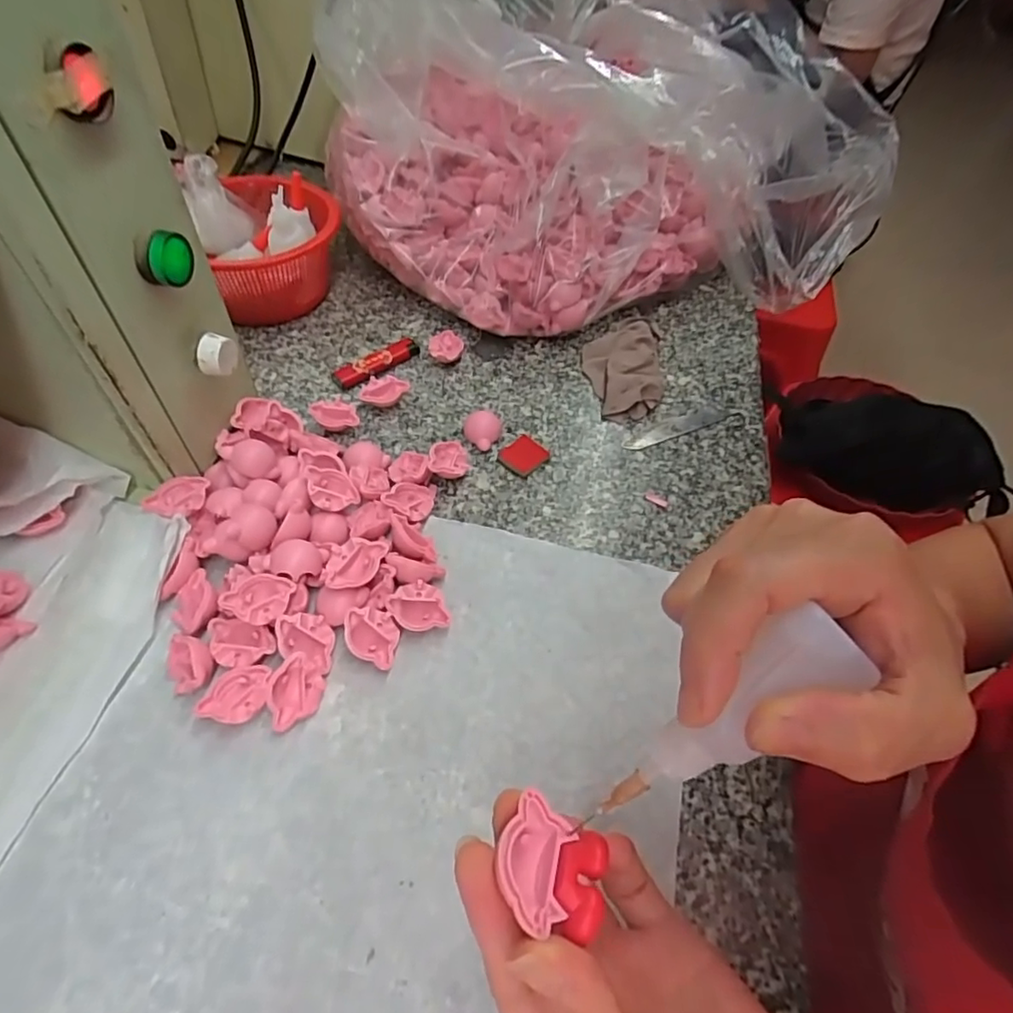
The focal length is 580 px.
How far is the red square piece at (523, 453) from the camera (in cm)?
42.8
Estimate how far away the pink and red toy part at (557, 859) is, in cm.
17.7
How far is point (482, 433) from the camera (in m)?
0.432
